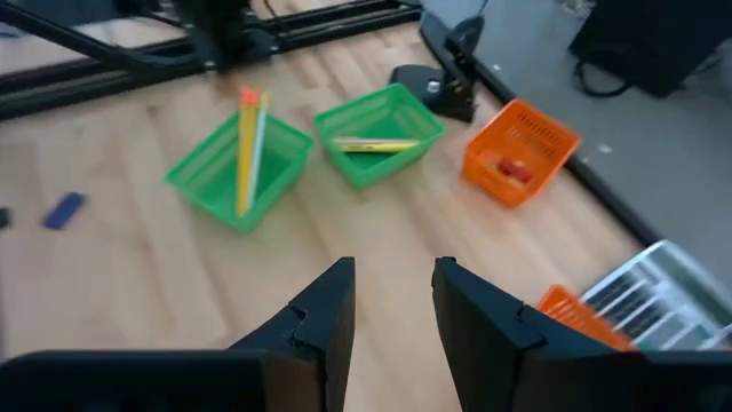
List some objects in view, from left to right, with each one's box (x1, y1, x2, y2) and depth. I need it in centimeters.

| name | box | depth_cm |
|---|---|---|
| blue block | [42, 192, 86, 230] | 43.5 |
| green plastic basket | [166, 113, 312, 233] | 47.5 |
| yellow marker | [236, 88, 258, 217] | 48.0 |
| green plastic basket | [313, 84, 446, 189] | 57.1 |
| yellow marker | [339, 142, 417, 153] | 52.3 |
| orange plastic basket | [462, 98, 581, 207] | 57.9 |

